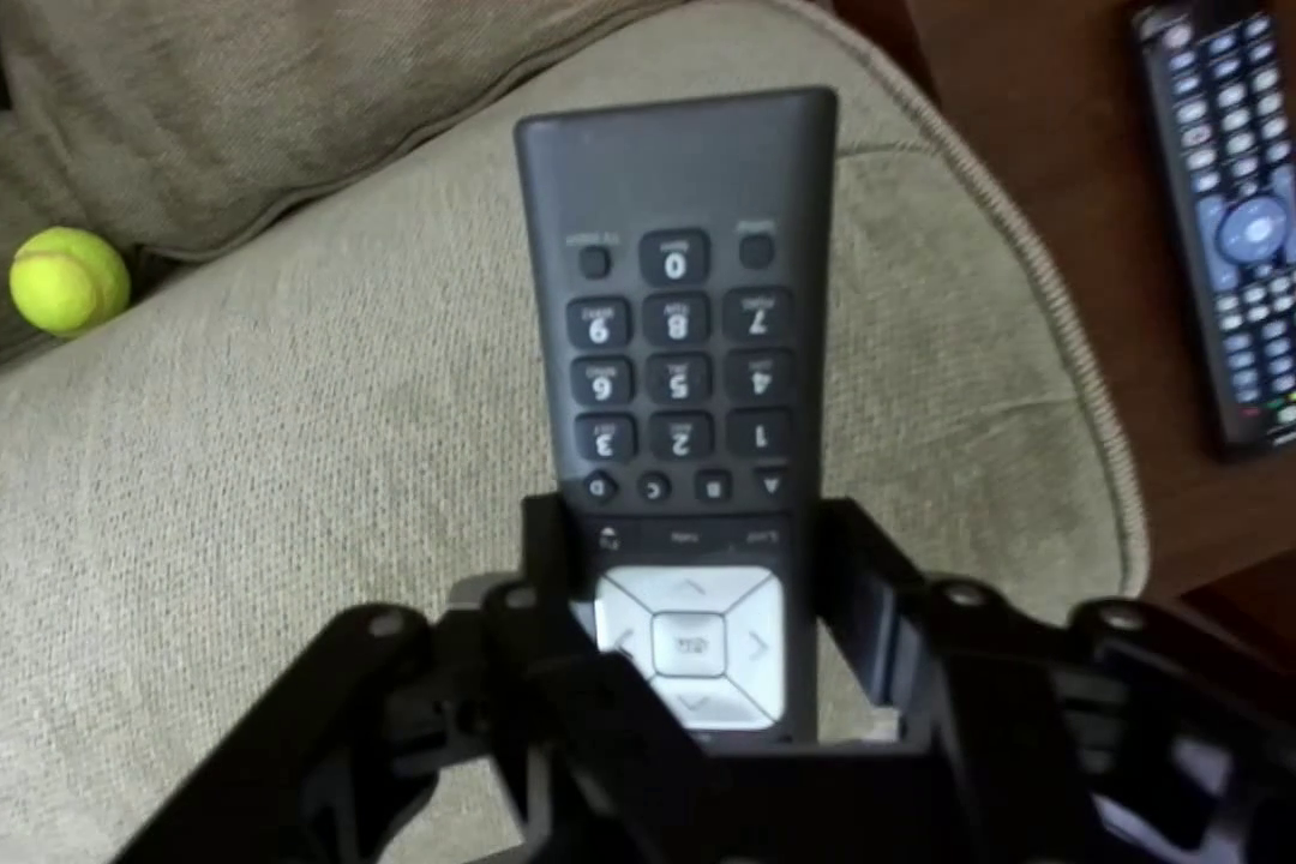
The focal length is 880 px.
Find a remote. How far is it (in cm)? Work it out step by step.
Position in the image: (675, 187)
Opposite edges: (552, 440), (821, 412)
Apparent size = √((821 - 552)² + (440 - 412)²) = 270 px
Real size ≈ 4.4 cm
Depth = focal length · real size / apparent size = 880 · 4.4 / 270 = 14.3 cm
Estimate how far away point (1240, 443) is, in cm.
39.4
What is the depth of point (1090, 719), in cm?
11.5
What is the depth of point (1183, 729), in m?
0.10
